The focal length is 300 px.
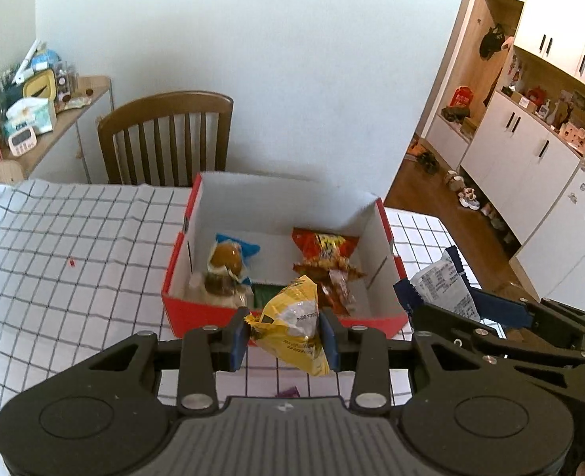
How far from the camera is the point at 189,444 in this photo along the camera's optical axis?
4.4cm

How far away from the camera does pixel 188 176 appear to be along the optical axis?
3.404 feet

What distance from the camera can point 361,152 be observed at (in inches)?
50.24

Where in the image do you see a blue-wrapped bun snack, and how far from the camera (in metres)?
[228, 258], 0.366 metres

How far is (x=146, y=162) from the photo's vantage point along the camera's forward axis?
88.8cm

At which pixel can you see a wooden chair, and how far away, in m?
[174,144], 0.928 m

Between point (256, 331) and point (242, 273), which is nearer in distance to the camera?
point (256, 331)

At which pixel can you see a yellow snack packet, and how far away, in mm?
(294, 328), 123 mm

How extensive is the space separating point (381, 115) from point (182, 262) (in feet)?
3.603

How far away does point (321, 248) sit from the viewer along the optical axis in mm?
430

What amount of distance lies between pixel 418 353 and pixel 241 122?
1161 millimetres

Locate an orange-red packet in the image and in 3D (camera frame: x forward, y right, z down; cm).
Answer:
(322, 248), at (42.8, 4.4, 1.6)

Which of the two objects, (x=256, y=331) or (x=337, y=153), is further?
(x=337, y=153)

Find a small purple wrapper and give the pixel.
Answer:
[287,392]

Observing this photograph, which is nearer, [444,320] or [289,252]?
[444,320]

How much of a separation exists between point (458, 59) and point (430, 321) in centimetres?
312.9

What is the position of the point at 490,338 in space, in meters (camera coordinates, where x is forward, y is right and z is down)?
(0.112, 0.095, 0.047)

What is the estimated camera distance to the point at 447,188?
2366mm

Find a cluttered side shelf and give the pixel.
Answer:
(30, 110)

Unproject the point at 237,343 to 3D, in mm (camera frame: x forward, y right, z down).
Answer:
(101, -20, 38)

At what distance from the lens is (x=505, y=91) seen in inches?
68.81

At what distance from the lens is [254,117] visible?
3.597 feet

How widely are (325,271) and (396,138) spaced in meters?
1.057
